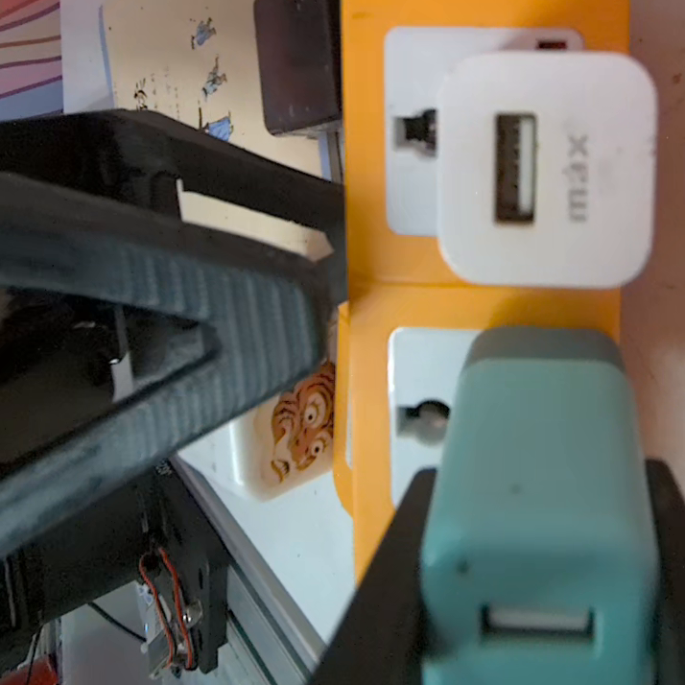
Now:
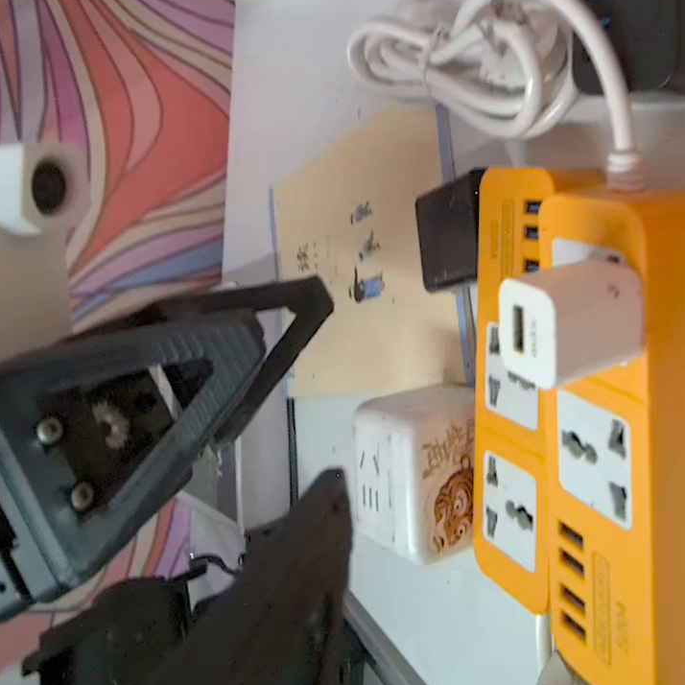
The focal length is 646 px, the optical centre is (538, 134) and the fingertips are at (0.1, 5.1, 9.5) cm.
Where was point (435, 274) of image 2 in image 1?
[279, 112]
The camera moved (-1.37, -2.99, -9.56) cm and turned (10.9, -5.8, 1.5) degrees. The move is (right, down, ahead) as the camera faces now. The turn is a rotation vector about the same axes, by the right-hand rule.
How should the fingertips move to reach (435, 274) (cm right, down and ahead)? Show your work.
Same point in image 1: (279, 112)
Lens distortion: small
Without the rotation = (279, 112) rotated by (-10.9, 5.8, -1.5) degrees = (351, 240)
Parallax in x = 351 - 435 = -84 px
Pixels from centre = 351 - 538 = -187 px
Depth = (focal length * move right - pixels from centre * move ahead) / parallax = (646 * (-1.37) - (-187) * (-9.56)) / (-84) = (-885.02 - 1787.72) / (-84) = -2672.74 / (-84) = 31.8 cm
Right of the camera ≈ -5.1 cm
Down from the camera ≈ 6.5 cm
Offset = (right, down, depth) - fingertips = (-5.1, 6.5, 31.8) - (0.1, 5.1, 9.5) = (-5.2, 1.4, 22.3) cm
Between the fingers? no
